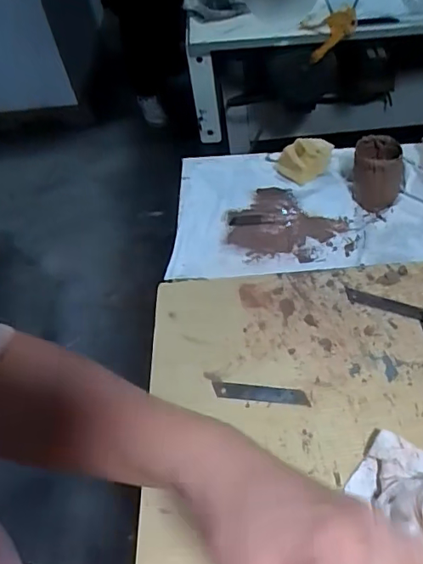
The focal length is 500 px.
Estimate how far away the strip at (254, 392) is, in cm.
51.5
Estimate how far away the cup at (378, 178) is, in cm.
68.9
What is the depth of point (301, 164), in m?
0.72
